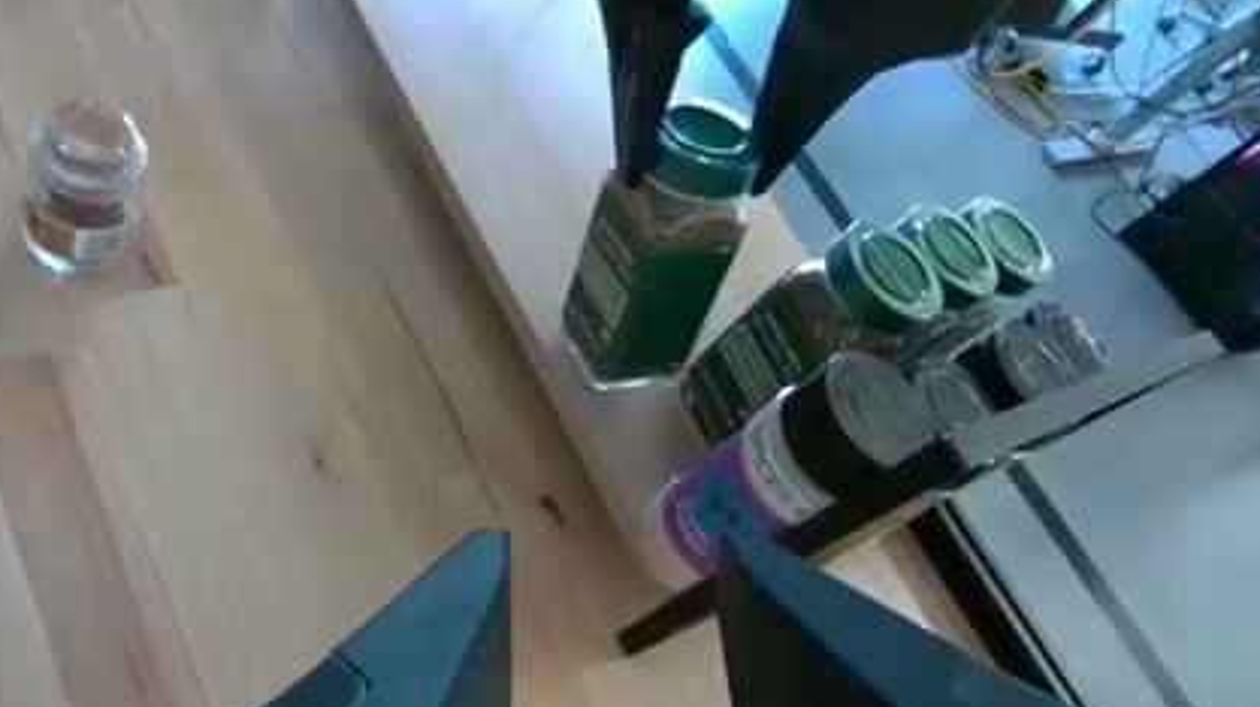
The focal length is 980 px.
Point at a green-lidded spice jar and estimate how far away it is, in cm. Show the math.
Location: (669, 222)
Opposite edges: (592, 217), (724, 277)
Span in pixels = √((724 - 592)² + (277 - 217)²) = 145 px
Actual span ≈ 5.3 cm
Distance from the camera = focal length · actual span / span in pixels = 980 · 5.3 / 145 = 35.8 cm
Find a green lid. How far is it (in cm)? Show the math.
Location: (708, 158)
Opposite edges: (660, 141), (758, 161)
Span in pixels = √((758 - 660)² + (161 - 141)²) = 100 px
Actual span ≈ 3.4 cm
Distance from the camera = focal length · actual span / span in pixels = 980 · 3.4 / 100 = 33.3 cm
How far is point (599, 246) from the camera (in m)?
0.359
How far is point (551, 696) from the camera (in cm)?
37.6
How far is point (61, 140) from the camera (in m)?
0.337
